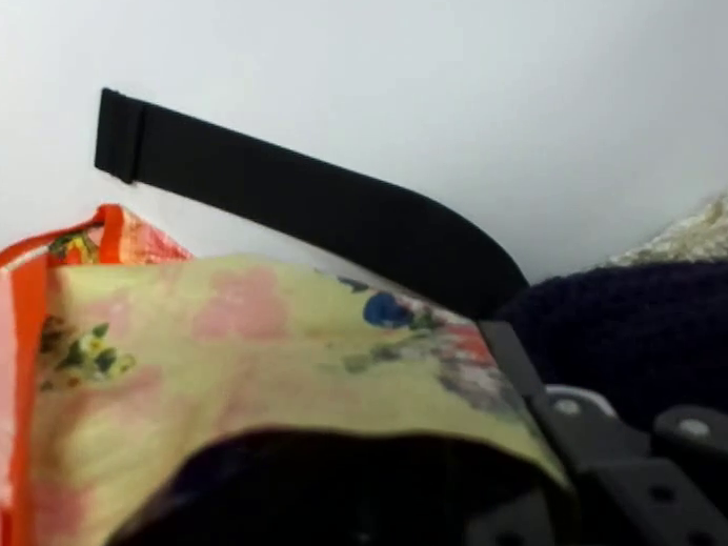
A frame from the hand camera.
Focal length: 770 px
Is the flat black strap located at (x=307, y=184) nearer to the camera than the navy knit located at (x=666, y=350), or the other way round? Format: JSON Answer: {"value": "navy knit"}
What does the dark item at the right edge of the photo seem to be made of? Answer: It seems to be made of knitted yarn.
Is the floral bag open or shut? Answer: The floral bag is open, with its dark inside showing.
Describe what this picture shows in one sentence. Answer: A floral-patterned bag with red-orange trim sits in front of a black strap on a white surface, with dark knitted material and black gripper parts at the right.
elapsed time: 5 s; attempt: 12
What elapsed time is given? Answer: 5 s
